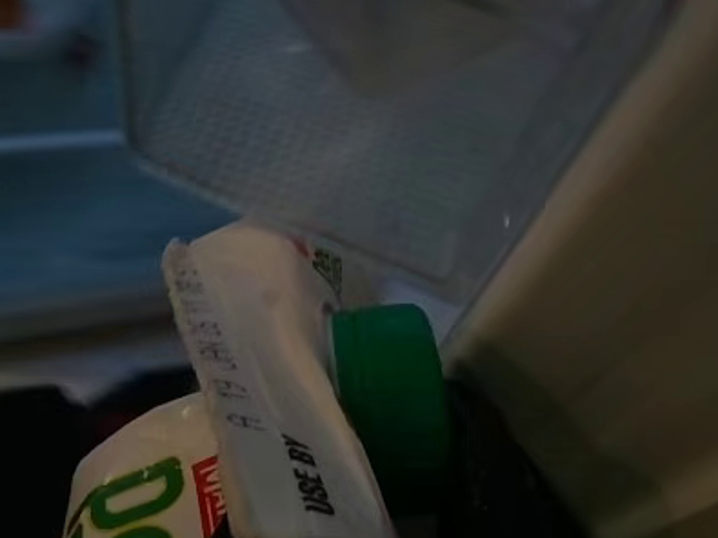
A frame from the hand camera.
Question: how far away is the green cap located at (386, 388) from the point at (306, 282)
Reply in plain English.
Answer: I get 2.3 cm.

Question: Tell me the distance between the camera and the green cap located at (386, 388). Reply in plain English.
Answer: Looks like 8.1 cm.

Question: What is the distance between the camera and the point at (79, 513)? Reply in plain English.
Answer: Roughly 11.4 cm.

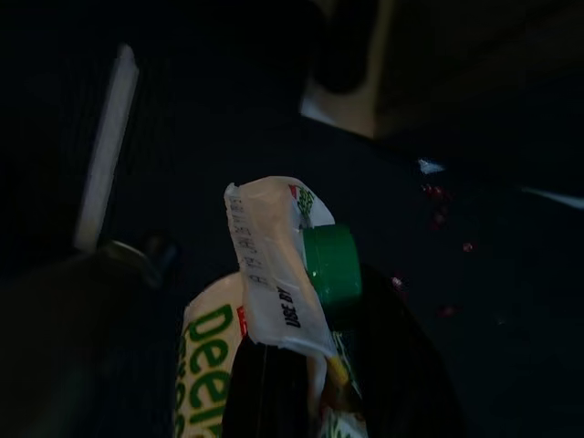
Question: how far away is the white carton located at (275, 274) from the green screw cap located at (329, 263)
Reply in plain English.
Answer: I get 1.4 cm.

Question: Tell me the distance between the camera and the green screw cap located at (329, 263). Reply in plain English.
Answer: Looks like 8.2 cm.

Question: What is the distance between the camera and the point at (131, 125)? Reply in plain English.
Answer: Roughly 61.2 cm.

